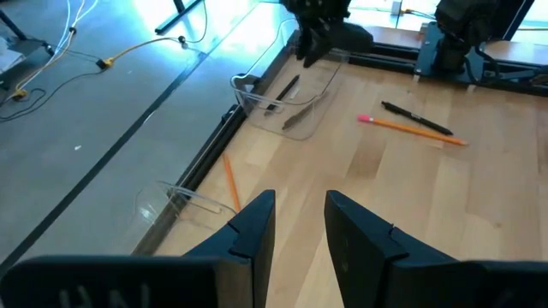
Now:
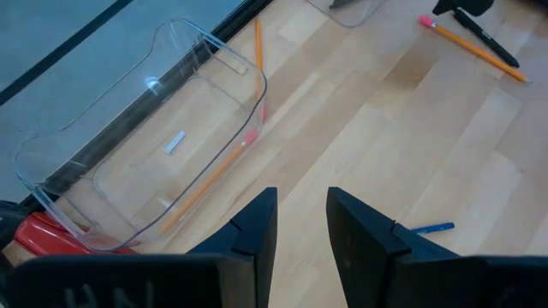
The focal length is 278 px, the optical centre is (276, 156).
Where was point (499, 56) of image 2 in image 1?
[433, 129]
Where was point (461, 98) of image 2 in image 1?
[418, 173]
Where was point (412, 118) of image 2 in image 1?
[382, 204]
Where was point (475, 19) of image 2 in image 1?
[402, 106]
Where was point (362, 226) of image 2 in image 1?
on the gripper
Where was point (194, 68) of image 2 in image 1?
[176, 214]
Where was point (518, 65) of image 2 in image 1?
[451, 133]
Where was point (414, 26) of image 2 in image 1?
[356, 124]
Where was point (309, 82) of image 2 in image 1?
[282, 197]
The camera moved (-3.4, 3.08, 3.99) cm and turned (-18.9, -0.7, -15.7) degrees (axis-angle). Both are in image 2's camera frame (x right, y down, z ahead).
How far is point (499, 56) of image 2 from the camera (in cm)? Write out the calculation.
In image 1: (433, 129)
Lens distortion: small
With the camera's turn undone = (433, 129) rotated by (18.9, 0.7, 15.7) degrees = (462, 80)
Parallax in x = 462 - 499 = -37 px
Pixels from centre = 462 - 276 = 186 px
Depth = (focal length * move right - pixels from centre * move ahead) / parallax = (278 * (-3.4) - 186 * 3.99) / (-37) = (-945.2 - 742.14) / (-37) = -1687.34 / (-37) = 45.6 cm
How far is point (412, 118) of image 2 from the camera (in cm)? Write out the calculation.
In image 1: (382, 204)
Lens distortion: small
With the camera's turn undone = (382, 204) rotated by (18.9, 0.7, 15.7) degrees = (380, 140)
Parallax in x = 380 - 412 = -32 px
Pixels from centre = 380 - 276 = 104 px
Depth = (focal length * move right - pixels from centre * move ahead) / parallax = (278 * (-3.4) - 104 * 3.99) / (-32) = (-945.2 - 414.96) / (-32) = -1360.16 / (-32) = 42.5 cm
